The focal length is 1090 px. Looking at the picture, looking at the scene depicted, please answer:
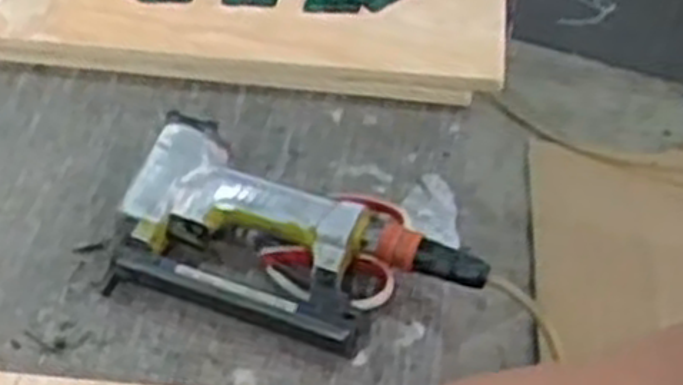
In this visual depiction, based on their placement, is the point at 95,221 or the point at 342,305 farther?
the point at 95,221

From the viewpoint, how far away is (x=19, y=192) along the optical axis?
82.6cm

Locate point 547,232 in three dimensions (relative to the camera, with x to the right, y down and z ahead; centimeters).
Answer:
(27.6, 5.4, 146.7)

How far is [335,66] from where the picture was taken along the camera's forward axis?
88.1 cm

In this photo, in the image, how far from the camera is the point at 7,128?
869mm

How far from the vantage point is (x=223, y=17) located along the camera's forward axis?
92.2 cm

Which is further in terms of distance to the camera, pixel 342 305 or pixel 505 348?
pixel 505 348

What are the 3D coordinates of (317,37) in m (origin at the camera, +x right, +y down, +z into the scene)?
(-0.019, -0.126, 0.888)

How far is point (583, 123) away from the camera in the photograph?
162.5 centimetres

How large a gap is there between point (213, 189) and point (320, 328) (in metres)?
0.132

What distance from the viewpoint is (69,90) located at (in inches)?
35.42

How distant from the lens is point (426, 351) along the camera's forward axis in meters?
0.718

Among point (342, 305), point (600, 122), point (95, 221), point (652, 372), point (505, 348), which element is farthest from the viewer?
point (600, 122)

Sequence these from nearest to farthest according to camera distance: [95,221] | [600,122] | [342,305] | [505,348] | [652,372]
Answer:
[652,372] < [342,305] < [95,221] < [505,348] < [600,122]

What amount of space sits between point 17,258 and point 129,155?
123 millimetres

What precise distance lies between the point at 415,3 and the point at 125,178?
0.953ft

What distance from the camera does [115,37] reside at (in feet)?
2.961

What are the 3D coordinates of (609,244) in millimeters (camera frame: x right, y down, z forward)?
(351, 67, 1438)

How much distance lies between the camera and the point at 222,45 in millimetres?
904

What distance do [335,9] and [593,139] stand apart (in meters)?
0.769

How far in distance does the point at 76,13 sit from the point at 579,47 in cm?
101.8

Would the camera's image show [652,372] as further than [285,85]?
No

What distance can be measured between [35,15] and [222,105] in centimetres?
18.0
